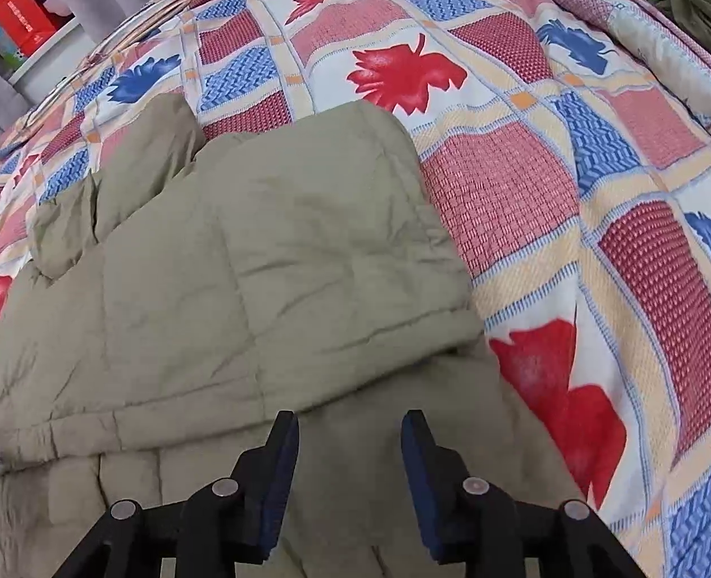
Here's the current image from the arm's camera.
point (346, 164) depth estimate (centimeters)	18
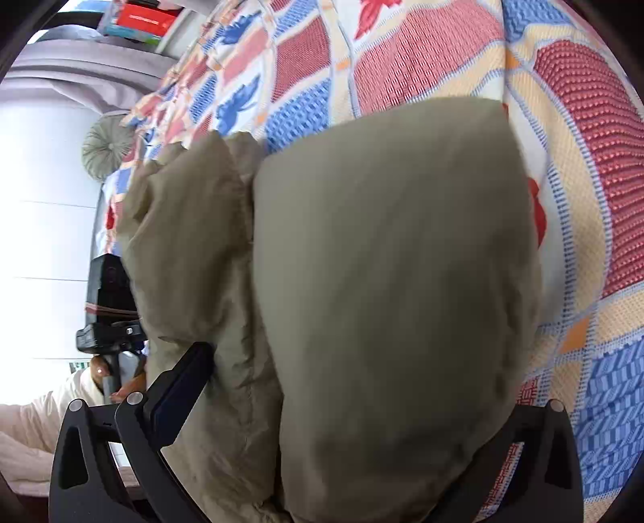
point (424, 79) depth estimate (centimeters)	11
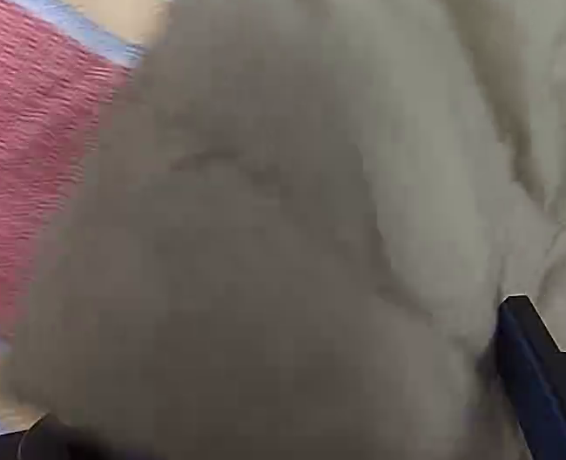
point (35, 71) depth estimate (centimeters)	14
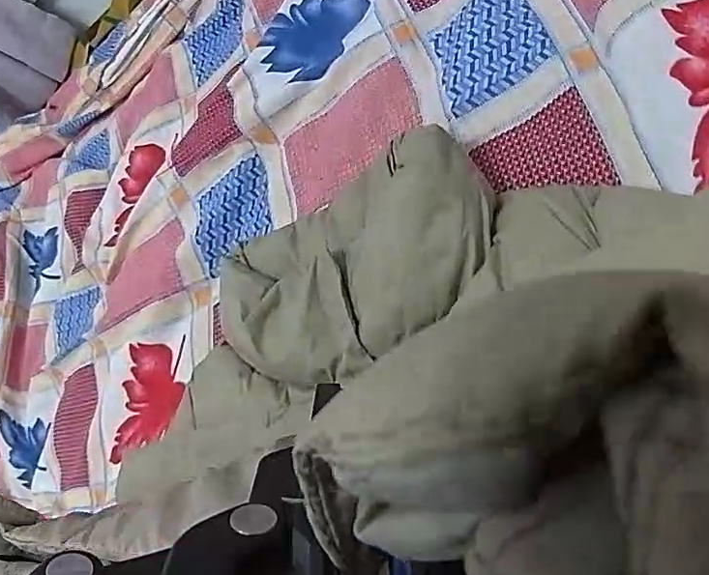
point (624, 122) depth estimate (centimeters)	34
